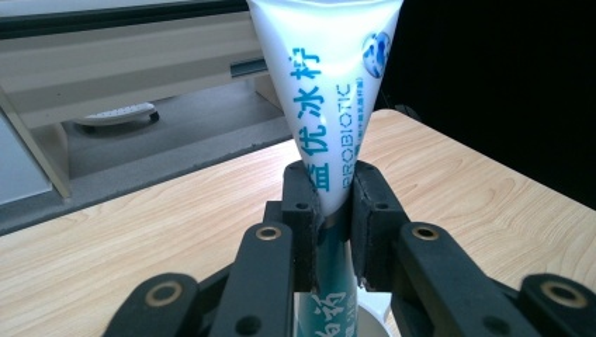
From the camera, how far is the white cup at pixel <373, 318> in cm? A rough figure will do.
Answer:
Approximately 16 cm.
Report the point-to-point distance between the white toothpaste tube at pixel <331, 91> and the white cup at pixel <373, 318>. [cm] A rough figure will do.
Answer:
Approximately 13 cm.
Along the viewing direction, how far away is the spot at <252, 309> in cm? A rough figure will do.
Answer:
Approximately 5 cm.
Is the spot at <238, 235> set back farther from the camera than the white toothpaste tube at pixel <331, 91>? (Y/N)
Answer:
Y.
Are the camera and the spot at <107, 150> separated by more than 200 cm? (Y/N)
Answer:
N.
